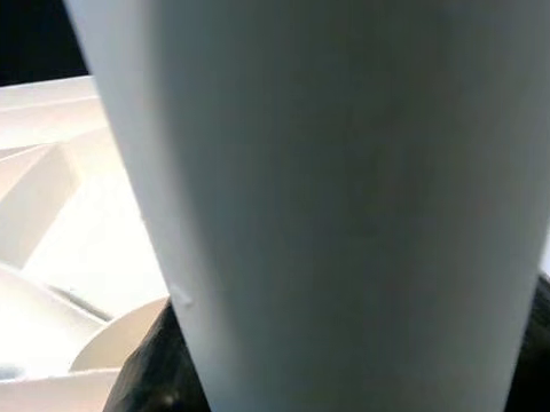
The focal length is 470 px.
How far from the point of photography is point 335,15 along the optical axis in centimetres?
3.9

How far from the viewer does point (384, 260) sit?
0.049 meters

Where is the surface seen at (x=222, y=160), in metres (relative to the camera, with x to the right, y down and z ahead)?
(-0.005, -0.004, 0.046)

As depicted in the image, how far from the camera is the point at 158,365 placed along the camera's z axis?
0.062 metres

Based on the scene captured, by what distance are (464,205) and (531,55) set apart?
1.8 centimetres

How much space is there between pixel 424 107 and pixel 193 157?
0.076 ft

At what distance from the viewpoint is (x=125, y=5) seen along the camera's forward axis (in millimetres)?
44

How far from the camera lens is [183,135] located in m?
0.047

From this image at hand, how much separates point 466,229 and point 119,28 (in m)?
0.042

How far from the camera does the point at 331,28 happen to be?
39 millimetres

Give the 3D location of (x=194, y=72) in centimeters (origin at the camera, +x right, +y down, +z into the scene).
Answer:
(-0.7, -1.2, 4.3)

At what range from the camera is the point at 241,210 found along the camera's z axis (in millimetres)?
48

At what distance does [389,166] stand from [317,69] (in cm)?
1.2

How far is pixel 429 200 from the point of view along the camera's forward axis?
0.156ft

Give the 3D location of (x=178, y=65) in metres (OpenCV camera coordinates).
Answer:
(-0.009, -0.013, 0.043)

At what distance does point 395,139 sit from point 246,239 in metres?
0.018

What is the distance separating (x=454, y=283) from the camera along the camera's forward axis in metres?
0.054
